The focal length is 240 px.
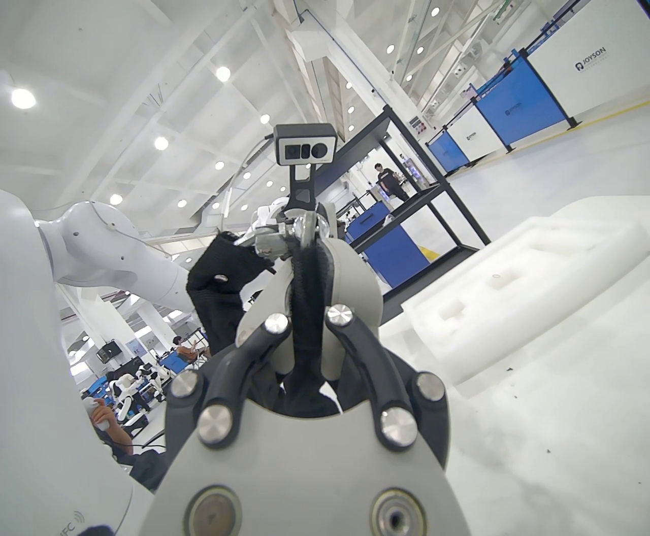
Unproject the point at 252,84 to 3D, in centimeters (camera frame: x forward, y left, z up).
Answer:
(424.5, 121.6, 315.2)

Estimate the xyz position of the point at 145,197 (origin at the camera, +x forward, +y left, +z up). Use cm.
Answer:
(476.4, 350.8, 123.9)

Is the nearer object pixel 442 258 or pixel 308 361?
pixel 308 361

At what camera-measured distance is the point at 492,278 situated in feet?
1.255

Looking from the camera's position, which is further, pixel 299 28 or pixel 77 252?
pixel 299 28

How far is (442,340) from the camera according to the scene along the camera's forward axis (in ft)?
1.119

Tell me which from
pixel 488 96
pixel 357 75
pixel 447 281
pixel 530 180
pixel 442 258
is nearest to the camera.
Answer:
pixel 447 281

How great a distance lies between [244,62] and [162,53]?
1295 mm

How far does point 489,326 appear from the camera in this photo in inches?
11.47

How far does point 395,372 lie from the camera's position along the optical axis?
7.0 cm

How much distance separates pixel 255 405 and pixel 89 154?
16.227ft

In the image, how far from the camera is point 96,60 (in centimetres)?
256.0

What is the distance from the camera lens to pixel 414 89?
5.434 metres

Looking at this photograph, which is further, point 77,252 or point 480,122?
point 480,122

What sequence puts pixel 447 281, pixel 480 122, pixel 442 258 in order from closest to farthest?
1. pixel 447 281
2. pixel 442 258
3. pixel 480 122

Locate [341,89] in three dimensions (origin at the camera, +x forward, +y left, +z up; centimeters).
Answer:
(496.3, -46.1, 356.2)

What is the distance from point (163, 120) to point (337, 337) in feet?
16.267

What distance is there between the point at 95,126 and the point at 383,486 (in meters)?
4.868

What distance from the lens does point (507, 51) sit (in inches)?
154.00

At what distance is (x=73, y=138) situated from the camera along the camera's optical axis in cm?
308.8

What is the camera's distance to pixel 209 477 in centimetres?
4.7

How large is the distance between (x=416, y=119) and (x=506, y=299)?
14.330 ft

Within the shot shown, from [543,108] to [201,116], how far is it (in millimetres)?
4786
